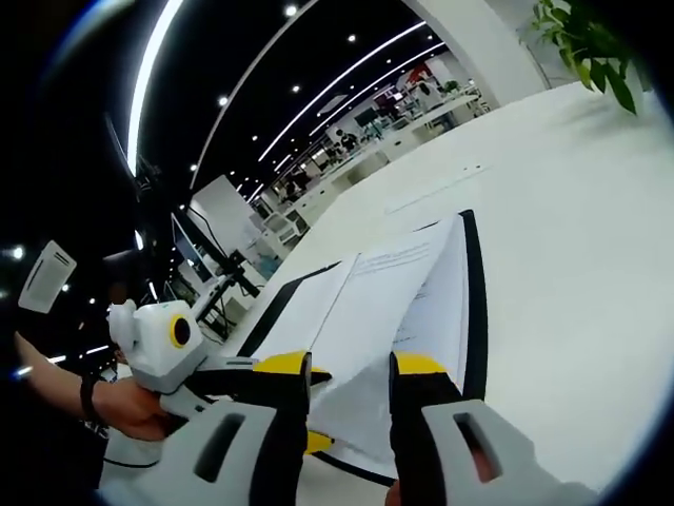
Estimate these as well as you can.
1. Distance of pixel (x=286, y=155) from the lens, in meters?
~5.375 meters
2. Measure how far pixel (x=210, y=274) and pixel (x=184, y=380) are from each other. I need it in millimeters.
~521 millimeters
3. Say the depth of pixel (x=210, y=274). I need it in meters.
~0.575 meters
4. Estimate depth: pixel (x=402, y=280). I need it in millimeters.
~252 millimeters
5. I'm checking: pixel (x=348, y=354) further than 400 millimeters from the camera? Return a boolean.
false
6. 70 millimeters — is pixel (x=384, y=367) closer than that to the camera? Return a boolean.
false
